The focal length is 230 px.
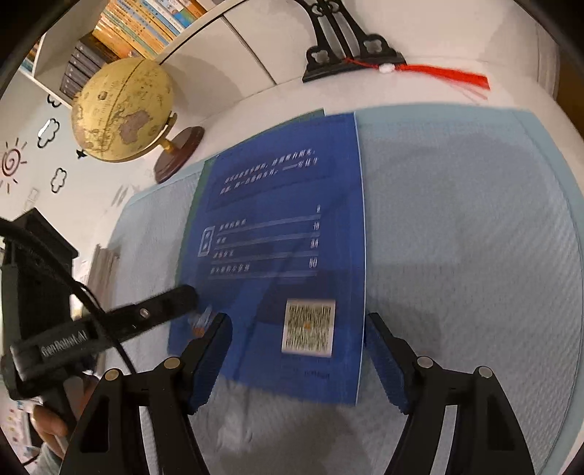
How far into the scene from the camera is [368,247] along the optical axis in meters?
0.131

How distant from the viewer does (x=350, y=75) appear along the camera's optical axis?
0.732 ft

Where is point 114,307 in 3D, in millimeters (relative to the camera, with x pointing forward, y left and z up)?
(277, 299, -80)

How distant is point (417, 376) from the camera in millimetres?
65

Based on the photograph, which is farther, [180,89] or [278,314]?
[180,89]

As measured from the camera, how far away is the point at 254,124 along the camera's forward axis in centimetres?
26.8

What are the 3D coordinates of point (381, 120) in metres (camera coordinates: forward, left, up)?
(0.164, -0.079, 0.125)

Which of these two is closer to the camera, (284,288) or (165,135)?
(284,288)

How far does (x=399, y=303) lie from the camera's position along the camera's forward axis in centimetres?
11.2

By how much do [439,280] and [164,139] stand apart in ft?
1.534

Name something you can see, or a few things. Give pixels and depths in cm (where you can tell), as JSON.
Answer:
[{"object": "blue paperback book", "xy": [285, 234], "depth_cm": 15.5}, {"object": "black ornate stand", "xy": [350, 48]}, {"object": "red tassel", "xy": [449, 74]}]

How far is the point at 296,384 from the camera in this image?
4.70 inches

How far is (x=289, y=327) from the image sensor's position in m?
0.132

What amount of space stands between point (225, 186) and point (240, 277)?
0.342ft

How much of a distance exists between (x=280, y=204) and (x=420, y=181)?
0.340 ft

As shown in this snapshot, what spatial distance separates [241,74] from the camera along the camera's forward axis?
0.280 meters

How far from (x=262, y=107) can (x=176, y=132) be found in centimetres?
28.0

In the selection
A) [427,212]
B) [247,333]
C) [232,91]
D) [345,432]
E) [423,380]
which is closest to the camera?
[423,380]
